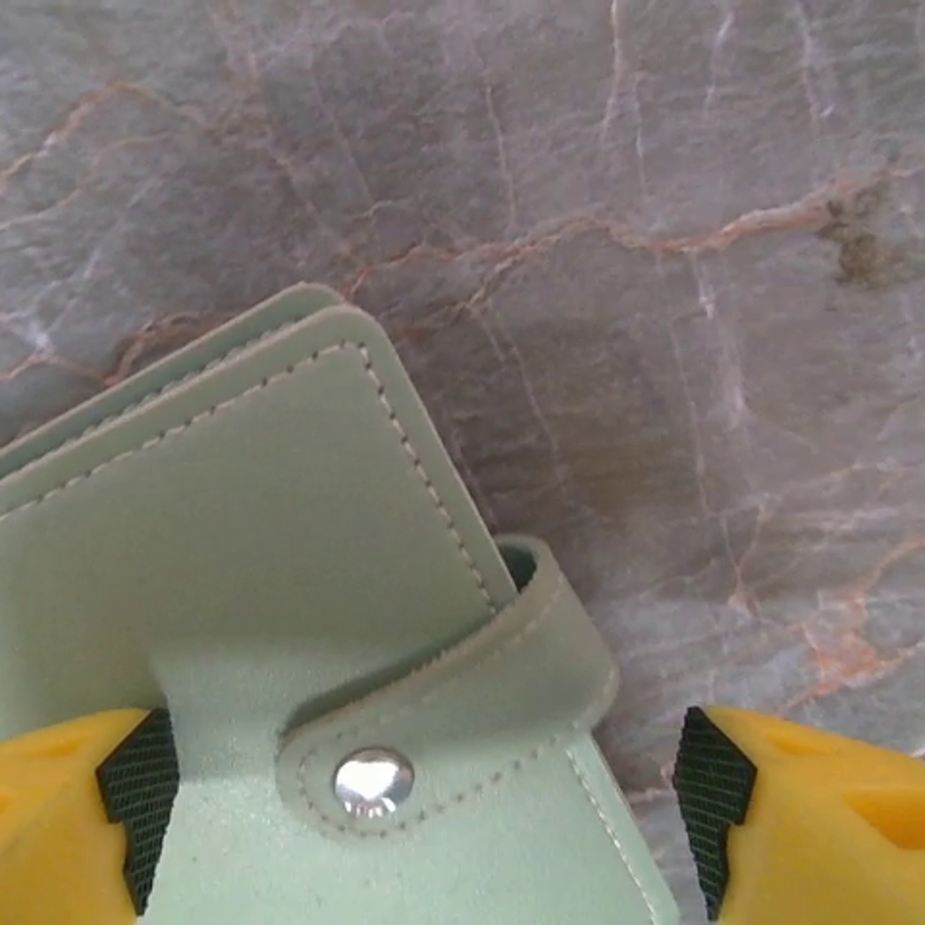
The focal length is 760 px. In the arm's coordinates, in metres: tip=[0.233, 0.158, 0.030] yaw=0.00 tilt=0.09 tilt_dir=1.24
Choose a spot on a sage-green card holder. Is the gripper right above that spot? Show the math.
Sage-green card holder: at (245, 544)
Going straight down, the gripper lands at: (425, 737)
Offset right in the picture: about -0.020 m
Offset up in the picture: about 0.026 m
Picture right, in the arm's axes = (cos(yaw), sin(yaw)) = (cos(0.00), sin(0.00)) = (1.000, 0.000)
Picture up, in the arm's axes = (-sin(yaw), cos(yaw)) = (0.000, 1.000)
Move = offset right * picture right + offset up * picture up = -0.020 * (1.000, 0.000) + 0.026 * (0.000, 1.000) = (-0.020, 0.026) m
New position = tip + move = (0.233, 0.158) + (-0.020, 0.026) = (0.213, 0.184) m
Distance to move = sqrt((-0.020)^2 + 0.026^2) = 0.033 m
Lined up (within 0.02 m)? 0.033 >= 0.02, so no
